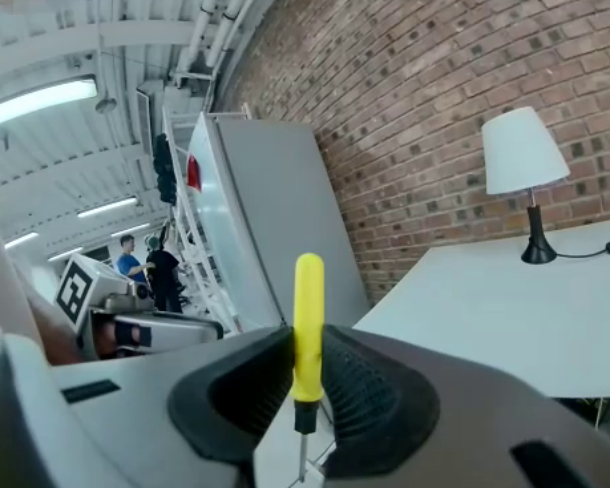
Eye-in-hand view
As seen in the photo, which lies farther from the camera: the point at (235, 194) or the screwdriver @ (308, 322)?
point at (235, 194)
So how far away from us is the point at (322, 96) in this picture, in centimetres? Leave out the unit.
91.6
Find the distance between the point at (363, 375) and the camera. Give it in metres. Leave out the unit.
0.075
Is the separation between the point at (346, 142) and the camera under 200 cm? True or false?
true
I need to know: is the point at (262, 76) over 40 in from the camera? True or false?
true
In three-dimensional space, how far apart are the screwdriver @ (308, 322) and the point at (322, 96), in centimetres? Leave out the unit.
116.0
